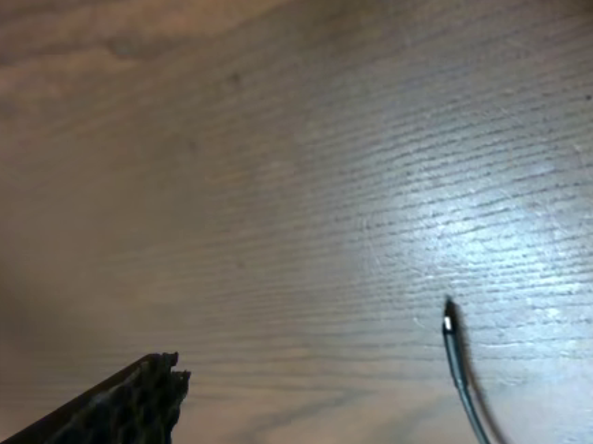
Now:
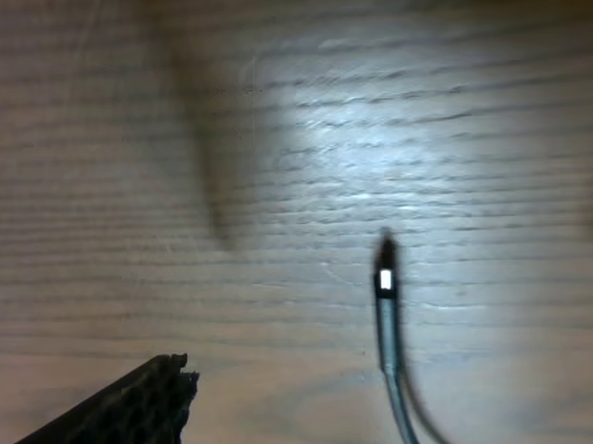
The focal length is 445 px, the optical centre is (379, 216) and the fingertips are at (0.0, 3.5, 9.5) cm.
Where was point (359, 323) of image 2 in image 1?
[443, 359]
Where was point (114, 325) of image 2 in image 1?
[299, 366]
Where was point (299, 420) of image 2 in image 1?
[416, 439]
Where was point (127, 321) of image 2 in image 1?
[308, 362]
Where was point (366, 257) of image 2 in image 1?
[438, 313]
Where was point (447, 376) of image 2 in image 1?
[509, 400]
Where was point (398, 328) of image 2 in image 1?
[465, 360]
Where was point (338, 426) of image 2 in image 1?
out of view
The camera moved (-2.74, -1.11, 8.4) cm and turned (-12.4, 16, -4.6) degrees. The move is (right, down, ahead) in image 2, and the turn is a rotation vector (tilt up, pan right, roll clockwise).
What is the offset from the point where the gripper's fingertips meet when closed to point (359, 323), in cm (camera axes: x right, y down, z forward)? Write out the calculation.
Match in image 1: (443, 359)
Lens distortion: small
Corrected for the turn = (443, 359) rotated by (12.4, -16, 4.6) degrees = (310, 257)
Disparity in y = 257 - 323 = -66 px
Pixels from centre = 257 - 216 = 41 px
Depth = (focal length · move down - pixels from centre · move ahead) / disparity = (445 · (-1.11) - 41 · 8.4) / (-66) = (-493.95 - 344.4) / (-66) = -838.35 / (-66) = 12.7 cm
Right of the camera = (x - centre x) · depth / focal length = (359 - 379) · 12.7 / 445 = -0.6 cm
Down from the camera = (y - centre y) · depth / focal length = (323 - 216) · 12.7 / 445 = 3.1 cm
Offset = (right, down, depth) - fingertips = (-0.6, 3.1, 12.7) - (0.0, 3.5, 9.5) = (-0.6, -0.4, 3.2) cm
Between the fingers? no
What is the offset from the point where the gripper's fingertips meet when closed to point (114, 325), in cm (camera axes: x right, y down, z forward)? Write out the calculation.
Match in image 1: (299, 366)
Lens distortion: small
Corrected for the turn = (299, 366) rotated by (12.4, -16, 4.6) degrees = (158, 261)
Disparity in y = 261 - 325 = -64 px
Pixels from centre = 261 - 216 = 45 px
Depth = (focal length · move down - pixels from centre · move ahead) / disparity = (445 · (-1.11) - 45 · 8.4) / (-64) = (-493.95 - 378) / (-64) = -871.95 / (-64) = 13.6 cm
Right of the camera = (x - centre x) · depth / focal length = (114 - 379) · 13.6 / 445 = -8.1 cm
Down from the camera = (y - centre y) · depth / focal length = (325 - 216) · 13.6 / 445 = 3.3 cm
Offset = (right, down, depth) - fingertips = (-8.1, 3.3, 13.6) - (0.0, 3.5, 9.5) = (-8.1, -0.2, 4.1) cm
Between the fingers? no
